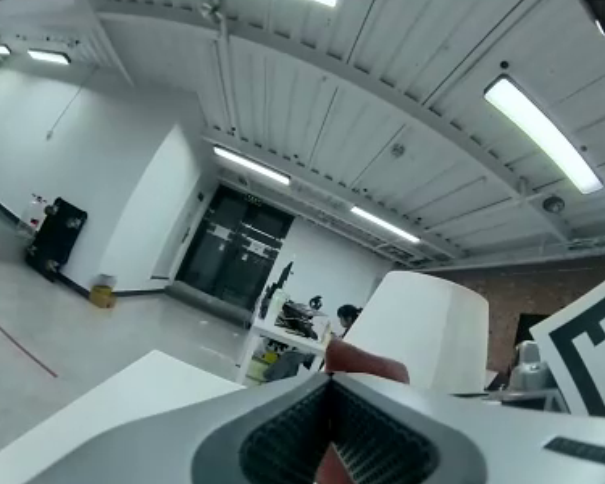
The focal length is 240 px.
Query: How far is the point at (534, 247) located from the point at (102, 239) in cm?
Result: 547
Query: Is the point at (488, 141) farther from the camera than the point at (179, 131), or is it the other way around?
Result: point at (179, 131)
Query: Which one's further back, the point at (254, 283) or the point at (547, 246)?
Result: point at (254, 283)
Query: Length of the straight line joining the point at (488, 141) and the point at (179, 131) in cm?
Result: 352
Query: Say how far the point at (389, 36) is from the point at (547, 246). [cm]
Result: 312
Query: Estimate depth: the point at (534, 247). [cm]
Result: 249
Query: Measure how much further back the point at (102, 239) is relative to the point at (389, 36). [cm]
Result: 103
